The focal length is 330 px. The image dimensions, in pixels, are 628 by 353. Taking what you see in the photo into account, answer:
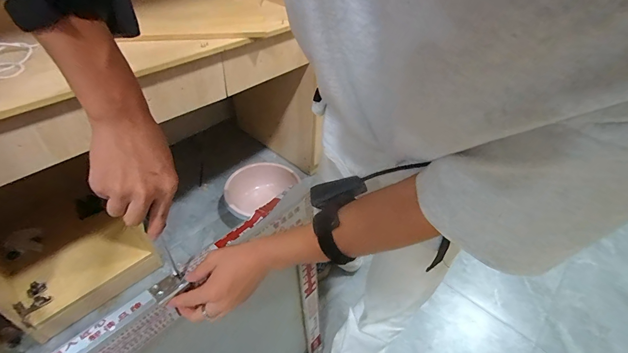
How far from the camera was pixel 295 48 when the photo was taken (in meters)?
1.171

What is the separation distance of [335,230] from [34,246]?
1.267 metres

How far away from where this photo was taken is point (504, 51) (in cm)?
16.8

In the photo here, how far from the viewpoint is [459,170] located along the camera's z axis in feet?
0.886

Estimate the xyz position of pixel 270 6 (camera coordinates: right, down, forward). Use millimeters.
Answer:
(-152, -597, 1162)

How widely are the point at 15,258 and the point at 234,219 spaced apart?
2.379ft

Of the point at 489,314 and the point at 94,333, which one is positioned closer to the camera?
the point at 94,333

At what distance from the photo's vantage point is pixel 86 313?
3.489 ft

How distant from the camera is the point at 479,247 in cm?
28.9

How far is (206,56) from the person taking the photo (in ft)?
2.980

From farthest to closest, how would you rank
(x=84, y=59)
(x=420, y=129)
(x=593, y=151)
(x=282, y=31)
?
(x=282, y=31) → (x=84, y=59) → (x=420, y=129) → (x=593, y=151)

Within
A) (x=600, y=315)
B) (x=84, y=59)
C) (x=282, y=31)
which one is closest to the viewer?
(x=84, y=59)

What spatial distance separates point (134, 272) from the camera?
45.28 inches

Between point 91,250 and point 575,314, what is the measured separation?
5.527ft

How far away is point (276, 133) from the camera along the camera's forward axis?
1636 mm

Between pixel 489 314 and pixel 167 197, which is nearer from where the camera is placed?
pixel 167 197

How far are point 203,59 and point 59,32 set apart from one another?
683mm

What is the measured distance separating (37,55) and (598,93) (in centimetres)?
103.3

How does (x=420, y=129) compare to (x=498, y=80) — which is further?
(x=420, y=129)

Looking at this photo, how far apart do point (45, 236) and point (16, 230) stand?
0.085 m

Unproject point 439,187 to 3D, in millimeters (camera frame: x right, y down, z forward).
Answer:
(112, 10, 294)

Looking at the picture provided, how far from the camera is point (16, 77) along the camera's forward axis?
736mm

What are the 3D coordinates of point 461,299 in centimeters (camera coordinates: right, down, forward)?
(53.7, 44.7, 120.3)
